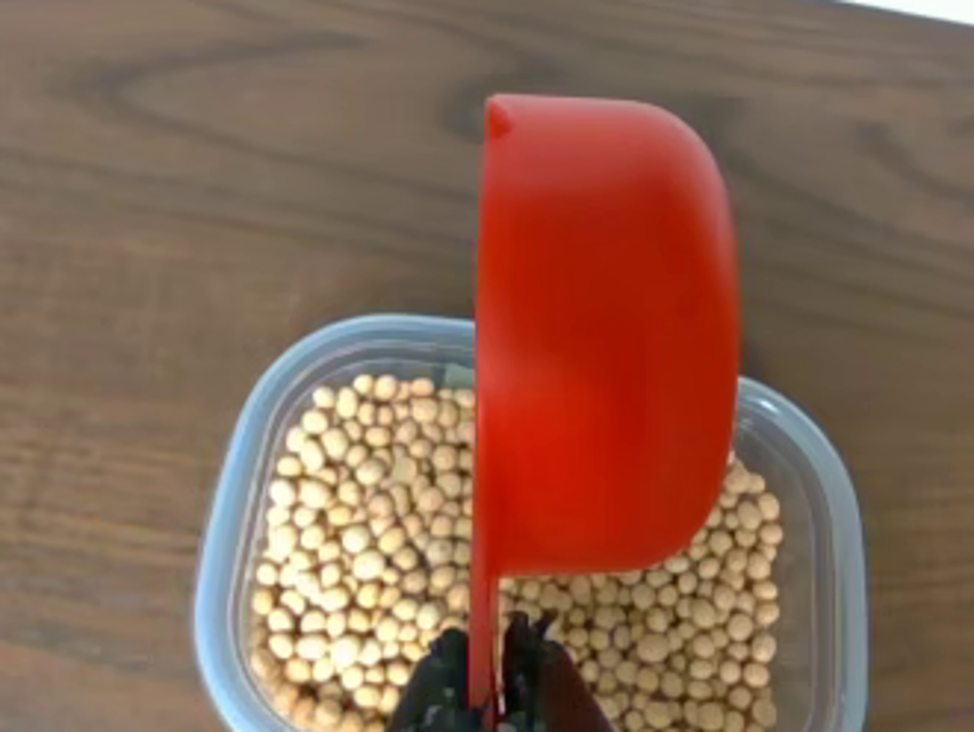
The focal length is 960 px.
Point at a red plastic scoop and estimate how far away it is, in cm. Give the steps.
Position in the image: (606, 367)
Endpoints: (480, 399), (734, 403)
Size in the image = √((734 - 480)² + (403 - 399)²) = 254 px
Real size ≈ 2.7 cm
Depth = focal length × real size / size in the image = 960 × 2.7 / 254 = 10.2 cm
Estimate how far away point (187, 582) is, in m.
0.28
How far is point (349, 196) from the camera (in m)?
0.34
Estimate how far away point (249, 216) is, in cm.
33.4
